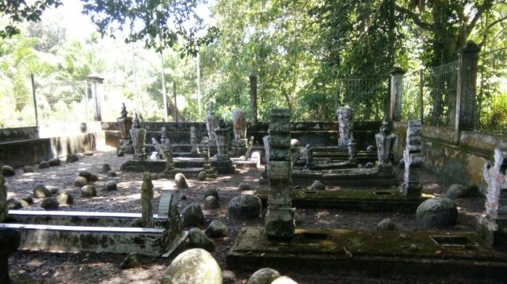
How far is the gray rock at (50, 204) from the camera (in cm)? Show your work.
Opposite edges: (40, 203), (59, 203)
Actual span ≈ 32.6 cm
Span in pixels = 59 − 40 = 19 px
Focal length ≈ 350 px
Distance = focal length × actual span ÷ span in pixels = 350 × 32.6 ÷ 19 = 600.5 cm
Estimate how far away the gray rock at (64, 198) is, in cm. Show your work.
Opposite edges: (55, 198), (73, 198)
Actual span ≈ 33.4 cm
Span in pixels = 73 − 55 = 18 px
Distance = focal length × actual span ÷ span in pixels = 350 × 33.4 ÷ 18 = 649.4 cm
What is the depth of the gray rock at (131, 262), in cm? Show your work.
Opposite edges: (120, 264), (140, 264)
Actual span ≈ 22.5 cm
Span in pixels = 140 − 120 = 20 px
Distance = focal length × actual span ÷ span in pixels = 350 × 22.5 ÷ 20 = 393.8 cm
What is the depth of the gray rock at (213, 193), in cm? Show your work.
Opposite edges: (204, 195), (219, 195)
Actual span ≈ 29.6 cm
Span in pixels = 219 − 204 = 15 px
Distance = focal length × actual span ÷ span in pixels = 350 × 29.6 ÷ 15 = 690.7 cm
